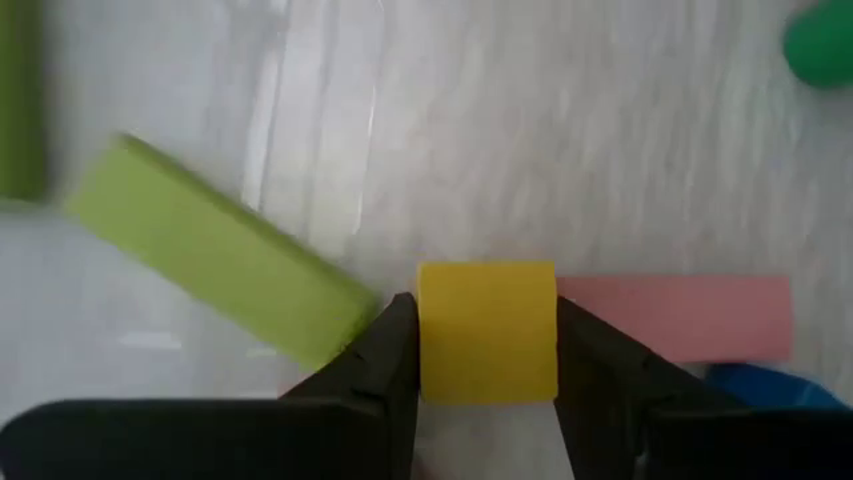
Q1. What distance separates the yellow cube @ (487, 331) from the camera, in cm? Reply in plain English.
A1. Seen from the camera, the yellow cube @ (487, 331) lies at a depth of 8.7 cm.

Q2. Compared to 1.7 cm, is the yellow cube @ (487, 331) wider?
A2. yes

Q3. i need the depth for the pink bar @ (673, 318)
Measure in cm. Reply in plain English.
A3. From the lens, the pink bar @ (673, 318) is about 11.0 cm away.

Q4. distance from camera to the lime bar @ (221, 254), in cm? Reply in plain English.
A4. The camera sees the lime bar @ (221, 254) at a depth of 10.6 cm.

